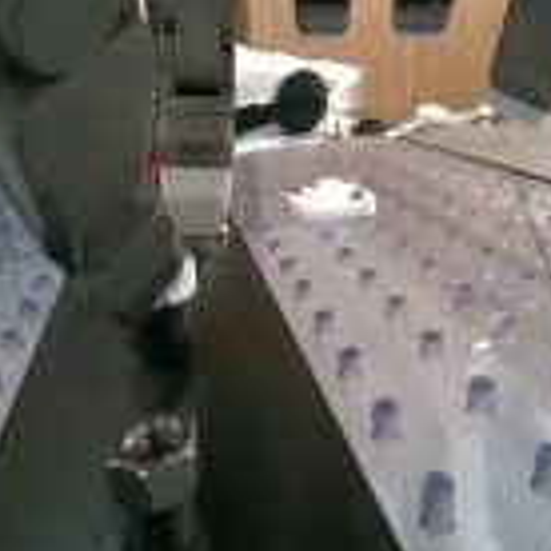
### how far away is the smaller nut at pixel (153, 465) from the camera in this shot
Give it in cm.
8.0 centimetres, roughly.

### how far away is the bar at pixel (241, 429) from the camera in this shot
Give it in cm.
It's 11.5 centimetres away.

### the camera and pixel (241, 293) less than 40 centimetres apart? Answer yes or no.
yes

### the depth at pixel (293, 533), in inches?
The camera is 3.6 inches from pixel (293, 533).

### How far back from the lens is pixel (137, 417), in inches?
4.8 inches, roughly.

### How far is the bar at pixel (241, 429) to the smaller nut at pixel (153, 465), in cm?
Straight line: 3.7 centimetres.

